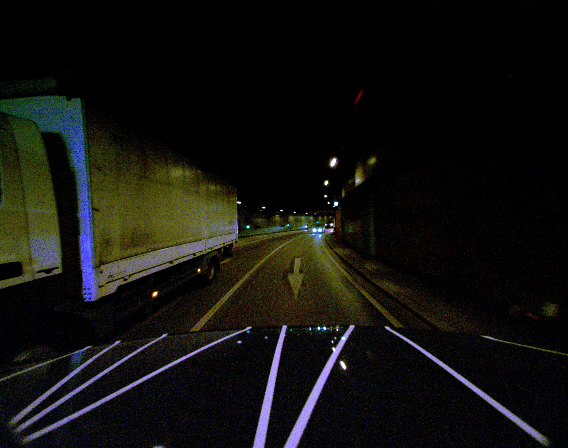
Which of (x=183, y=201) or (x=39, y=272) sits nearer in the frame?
(x=39, y=272)

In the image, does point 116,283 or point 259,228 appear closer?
point 116,283

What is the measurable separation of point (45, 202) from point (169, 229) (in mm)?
1610

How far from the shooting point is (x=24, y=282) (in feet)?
5.42

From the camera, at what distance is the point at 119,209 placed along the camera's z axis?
7.91 feet

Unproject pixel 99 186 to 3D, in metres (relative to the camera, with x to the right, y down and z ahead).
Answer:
(-2.03, -0.43, 2.18)

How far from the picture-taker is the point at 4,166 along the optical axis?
1.84 meters

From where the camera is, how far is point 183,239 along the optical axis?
378 cm

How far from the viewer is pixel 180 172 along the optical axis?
374cm

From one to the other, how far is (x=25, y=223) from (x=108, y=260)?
725mm

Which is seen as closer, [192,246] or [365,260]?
[192,246]

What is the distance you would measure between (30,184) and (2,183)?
0.41 metres

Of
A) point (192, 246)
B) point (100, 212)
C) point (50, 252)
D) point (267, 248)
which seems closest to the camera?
point (50, 252)

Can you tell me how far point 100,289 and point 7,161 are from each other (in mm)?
1340

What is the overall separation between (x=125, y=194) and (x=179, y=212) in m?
1.19

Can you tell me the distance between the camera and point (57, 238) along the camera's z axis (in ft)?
6.32

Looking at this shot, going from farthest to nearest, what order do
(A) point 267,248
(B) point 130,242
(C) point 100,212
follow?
1. (A) point 267,248
2. (B) point 130,242
3. (C) point 100,212

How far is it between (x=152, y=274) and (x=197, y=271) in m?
1.77

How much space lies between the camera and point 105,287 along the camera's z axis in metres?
2.21

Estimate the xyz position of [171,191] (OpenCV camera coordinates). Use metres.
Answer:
(-1.96, -0.61, 3.43)

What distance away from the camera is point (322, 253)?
37.2 ft

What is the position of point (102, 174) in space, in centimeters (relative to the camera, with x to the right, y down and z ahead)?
(-202, -57, 220)

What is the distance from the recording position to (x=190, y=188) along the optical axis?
408 cm
